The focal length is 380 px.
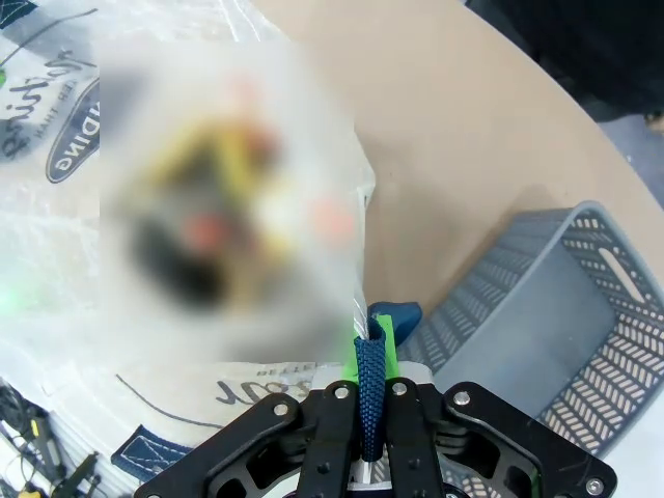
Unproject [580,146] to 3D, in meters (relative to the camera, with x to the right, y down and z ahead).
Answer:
(0.287, -0.130, 0.367)

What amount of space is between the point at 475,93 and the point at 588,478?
39.0cm

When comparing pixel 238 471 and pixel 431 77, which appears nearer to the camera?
pixel 238 471

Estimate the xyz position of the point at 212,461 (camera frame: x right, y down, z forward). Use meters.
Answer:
(-0.030, 0.049, 0.079)

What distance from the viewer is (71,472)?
398 mm

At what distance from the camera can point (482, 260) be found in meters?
0.357

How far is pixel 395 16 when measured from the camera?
35.7cm

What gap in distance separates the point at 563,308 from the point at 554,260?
56 millimetres

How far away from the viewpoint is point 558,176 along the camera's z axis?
0.371m

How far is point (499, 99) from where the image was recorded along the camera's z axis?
36.4 cm

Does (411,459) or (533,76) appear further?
(533,76)

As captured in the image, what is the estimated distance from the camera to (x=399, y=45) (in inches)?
14.16

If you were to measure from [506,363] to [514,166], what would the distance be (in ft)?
0.699

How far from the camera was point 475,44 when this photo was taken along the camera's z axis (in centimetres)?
35.8

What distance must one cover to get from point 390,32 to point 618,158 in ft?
1.042

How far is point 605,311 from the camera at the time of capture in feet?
1.185

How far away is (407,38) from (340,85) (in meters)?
0.094

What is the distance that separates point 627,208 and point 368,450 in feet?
1.517

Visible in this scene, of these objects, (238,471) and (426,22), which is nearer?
(238,471)

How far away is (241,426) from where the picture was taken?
0.298 ft

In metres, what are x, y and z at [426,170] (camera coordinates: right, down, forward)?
(0.092, -0.088, 0.371)
